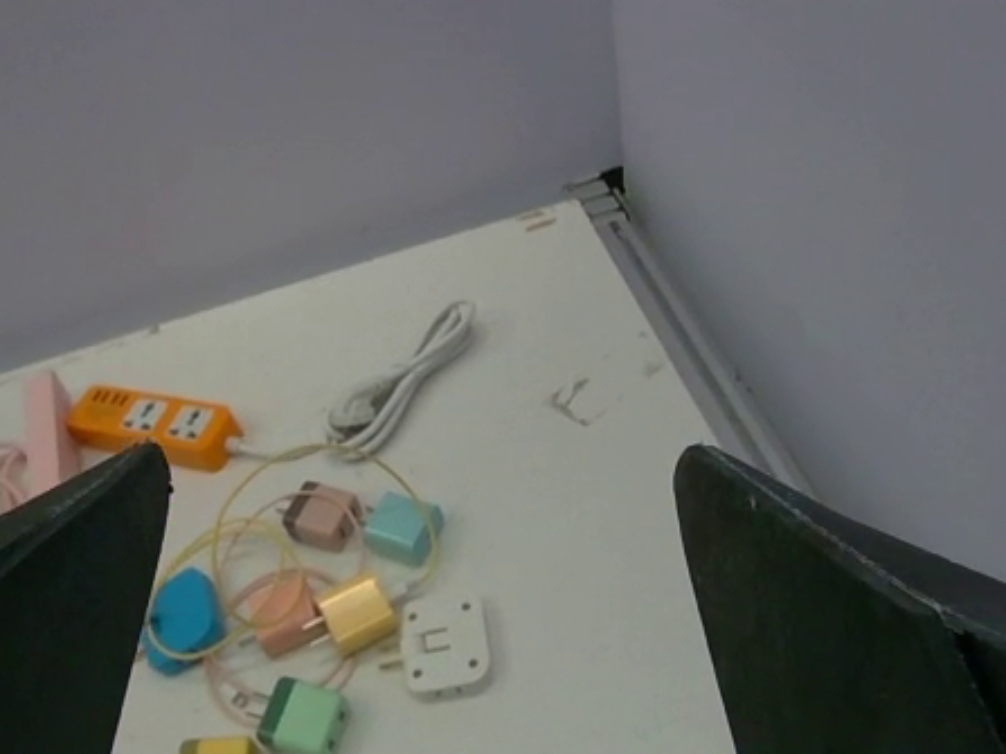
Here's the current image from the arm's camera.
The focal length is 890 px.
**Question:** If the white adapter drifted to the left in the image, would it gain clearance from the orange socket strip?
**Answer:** No

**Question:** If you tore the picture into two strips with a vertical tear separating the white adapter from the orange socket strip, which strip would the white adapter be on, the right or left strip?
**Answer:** Right

